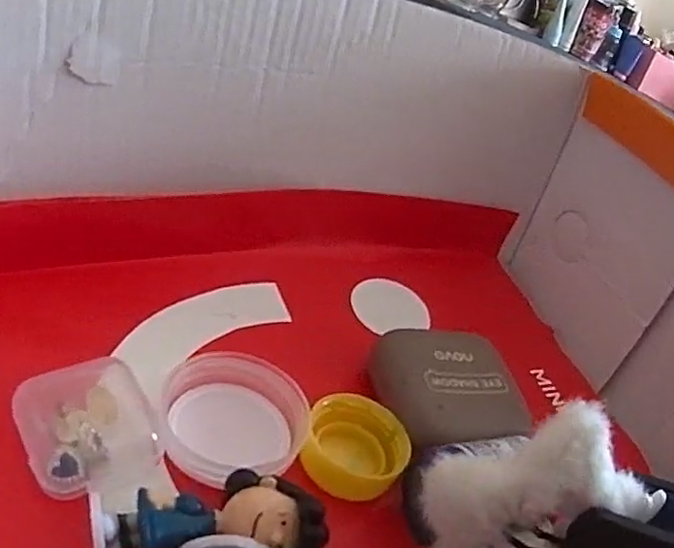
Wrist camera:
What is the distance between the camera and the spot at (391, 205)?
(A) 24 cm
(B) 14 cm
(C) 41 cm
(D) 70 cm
A

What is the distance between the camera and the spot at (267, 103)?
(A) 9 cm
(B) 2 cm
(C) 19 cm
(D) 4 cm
C

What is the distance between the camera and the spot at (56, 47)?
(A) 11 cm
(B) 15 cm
B

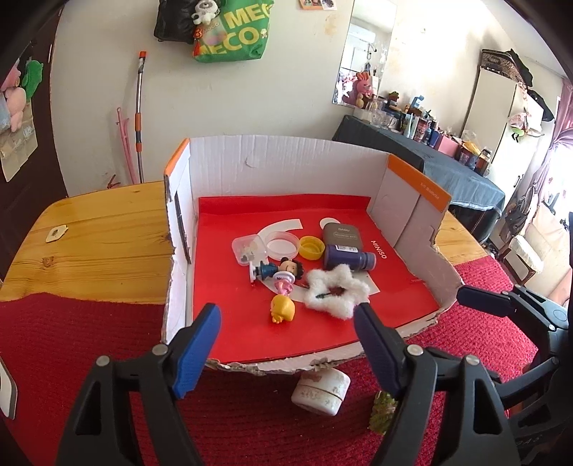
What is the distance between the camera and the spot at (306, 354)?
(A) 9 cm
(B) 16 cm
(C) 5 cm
B

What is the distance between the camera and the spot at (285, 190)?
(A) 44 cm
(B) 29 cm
B

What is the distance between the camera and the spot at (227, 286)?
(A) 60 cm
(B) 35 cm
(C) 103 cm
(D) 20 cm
D

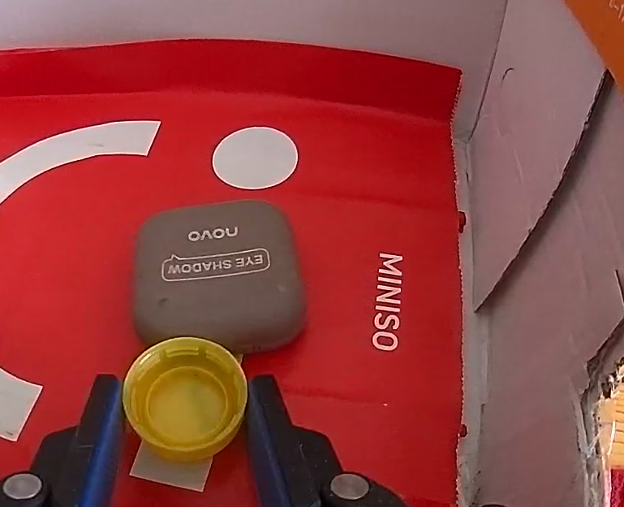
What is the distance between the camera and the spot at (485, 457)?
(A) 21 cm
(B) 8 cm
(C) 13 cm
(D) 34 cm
C

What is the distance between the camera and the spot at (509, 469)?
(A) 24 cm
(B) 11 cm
B

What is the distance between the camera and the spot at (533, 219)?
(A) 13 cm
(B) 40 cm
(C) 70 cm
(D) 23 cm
A

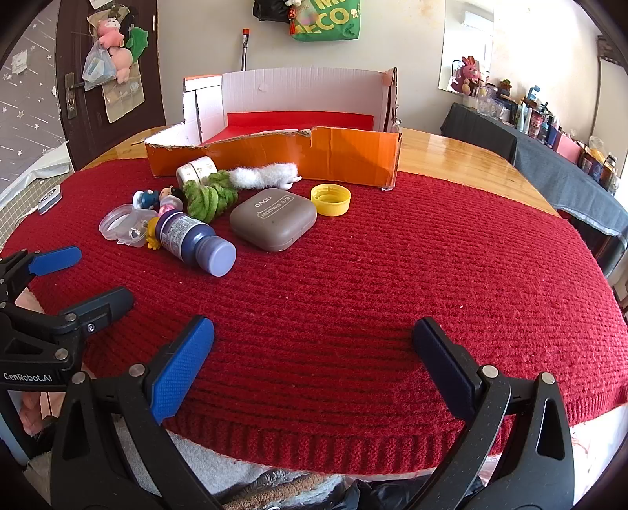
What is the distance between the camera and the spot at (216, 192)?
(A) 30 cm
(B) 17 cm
B

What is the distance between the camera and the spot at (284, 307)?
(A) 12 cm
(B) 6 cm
A

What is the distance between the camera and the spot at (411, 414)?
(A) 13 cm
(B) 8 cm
B

